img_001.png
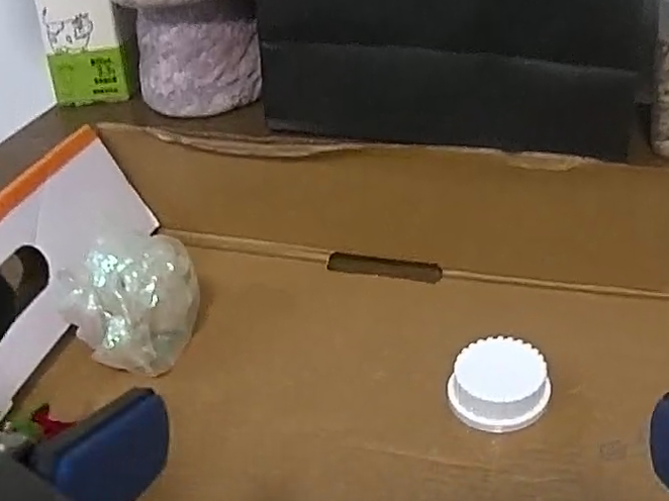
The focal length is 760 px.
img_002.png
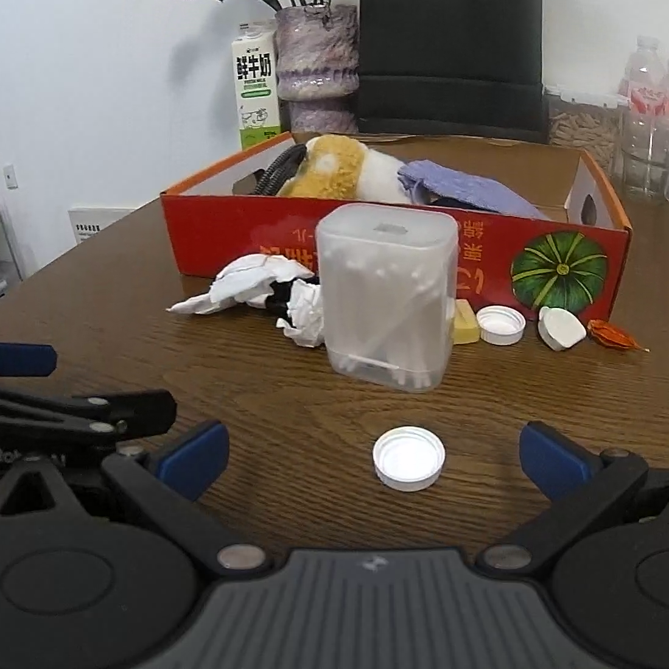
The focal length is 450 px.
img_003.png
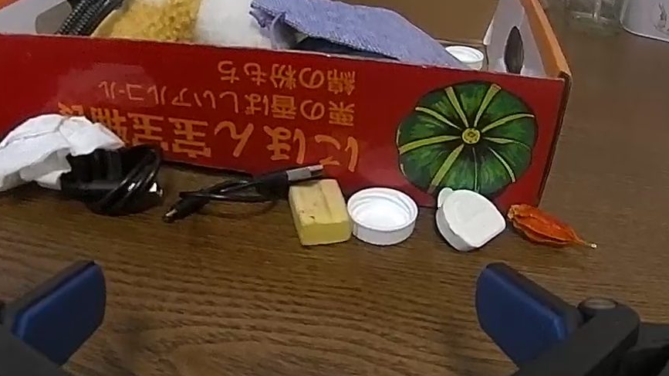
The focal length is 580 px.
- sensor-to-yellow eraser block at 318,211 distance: 236 mm
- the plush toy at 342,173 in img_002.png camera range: 363 mm
